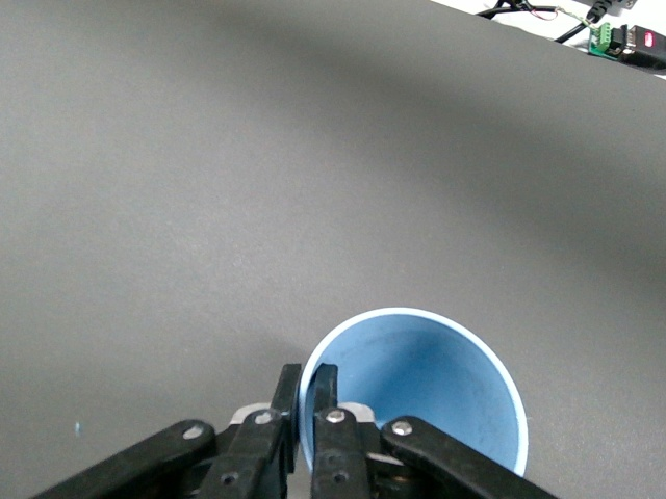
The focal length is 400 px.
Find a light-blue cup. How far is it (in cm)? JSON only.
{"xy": [406, 361], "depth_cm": 18.5}
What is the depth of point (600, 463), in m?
0.241
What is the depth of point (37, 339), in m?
0.277
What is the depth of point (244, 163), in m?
0.329
